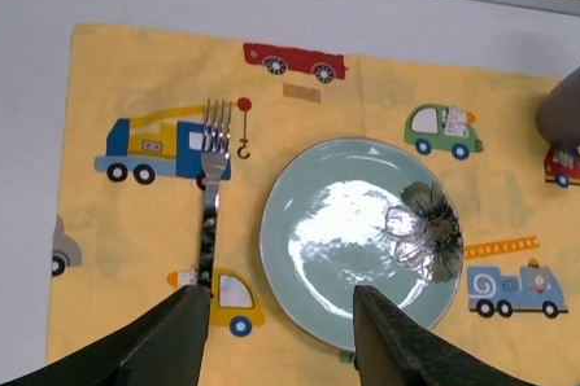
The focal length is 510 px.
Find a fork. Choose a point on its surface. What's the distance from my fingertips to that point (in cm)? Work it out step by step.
Where the fingertips would meet: at (277, 294), depth ~ 14.9 cm
Fork: at (219, 112), depth ~ 46.8 cm
Forward = object depth - fingertip depth = 46.8 - 14.9 = 31.9 cm
Right of the fingertips ~ -6.5 cm
Down from the fingertips ~ -13.4 cm
Straight-line distance = sqrt(forward**2 + right**2 + down**2) = sqrt(31.9**2 + (-6.5)**2 + (-13.4)**2) = 35.2 cm
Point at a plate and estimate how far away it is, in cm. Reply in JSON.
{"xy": [326, 238], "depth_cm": 47.0}
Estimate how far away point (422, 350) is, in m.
0.093
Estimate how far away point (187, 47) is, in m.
0.474
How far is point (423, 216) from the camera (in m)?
0.495
